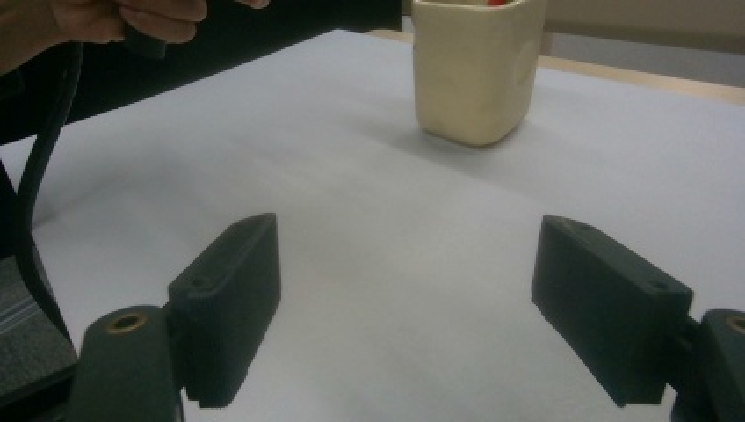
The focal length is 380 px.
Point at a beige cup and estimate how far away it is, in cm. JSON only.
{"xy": [477, 39], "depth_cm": 26.8}
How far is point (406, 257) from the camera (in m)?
0.237
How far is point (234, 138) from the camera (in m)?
0.378
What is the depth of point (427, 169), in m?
0.307
